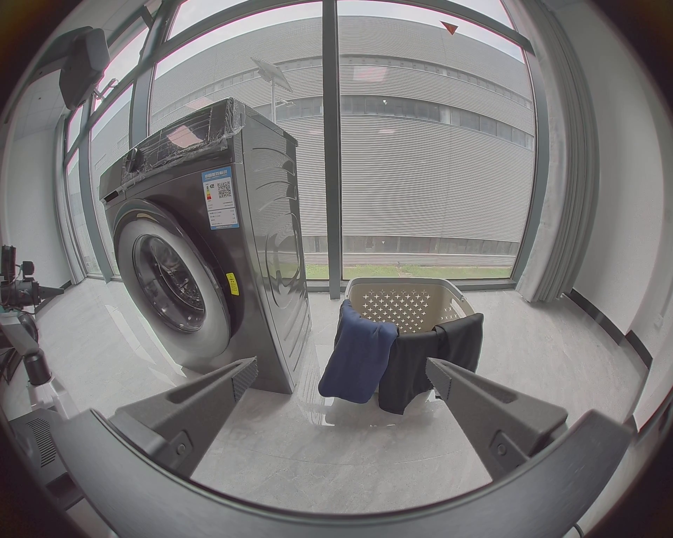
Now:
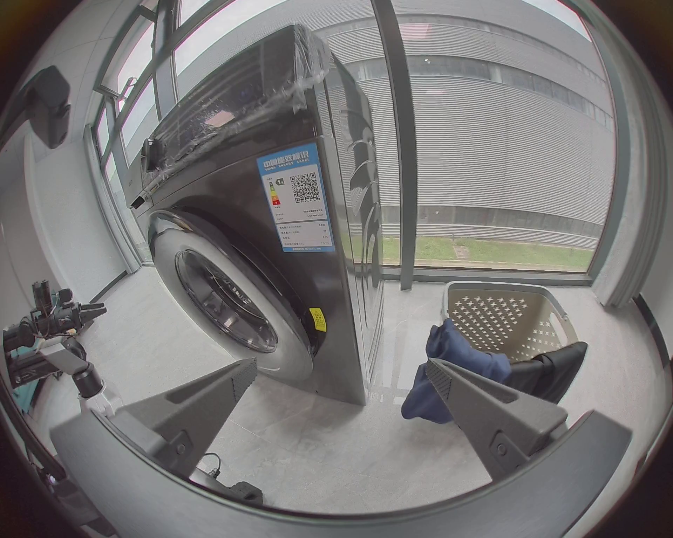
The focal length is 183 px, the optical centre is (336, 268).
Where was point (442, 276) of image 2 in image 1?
hidden
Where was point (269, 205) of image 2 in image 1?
[205, 199]
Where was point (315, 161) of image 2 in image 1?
[230, 176]
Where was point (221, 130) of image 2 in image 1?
[185, 154]
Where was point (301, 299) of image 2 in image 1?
[221, 268]
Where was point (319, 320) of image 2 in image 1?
[233, 284]
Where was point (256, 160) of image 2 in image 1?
[201, 173]
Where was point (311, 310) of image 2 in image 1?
[227, 275]
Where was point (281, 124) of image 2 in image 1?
[215, 155]
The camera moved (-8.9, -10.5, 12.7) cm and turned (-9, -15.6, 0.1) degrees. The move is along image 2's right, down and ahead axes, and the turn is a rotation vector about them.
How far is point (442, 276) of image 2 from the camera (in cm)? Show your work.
Match in image 1: hidden, so can't triangulate
Depth: about 95.6 cm
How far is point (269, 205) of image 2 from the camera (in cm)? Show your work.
Match in image 1: (205, 199)
Lens distortion: too large to triangulate
Depth: about 18.5 cm
